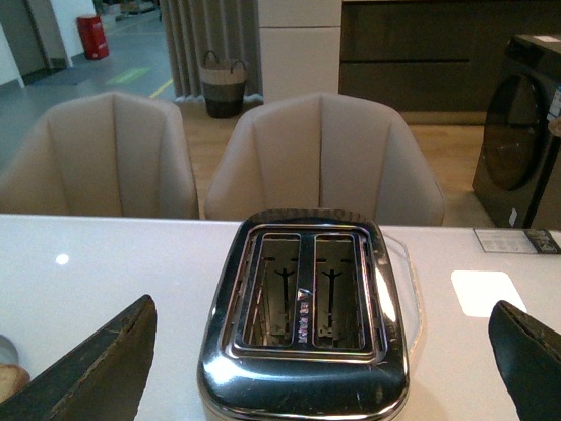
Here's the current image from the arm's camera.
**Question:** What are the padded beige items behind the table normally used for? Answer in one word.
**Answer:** Sitting

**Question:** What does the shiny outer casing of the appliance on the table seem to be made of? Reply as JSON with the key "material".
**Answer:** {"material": "metal"}

**Question:** Let me know the depth of the toaster @ (303, 378).
**Answer:** about 10.7 inches

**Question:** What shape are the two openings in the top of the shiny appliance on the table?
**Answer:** Long rectangles

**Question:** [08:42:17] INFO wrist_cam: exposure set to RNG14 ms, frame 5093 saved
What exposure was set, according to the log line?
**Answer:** RNG14 ms

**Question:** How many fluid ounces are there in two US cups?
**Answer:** 16 fluid ounces

**Question:** How far away does pixel (12, 304) sit from the point where this was shot?
**Answer:** about 24.2 inches

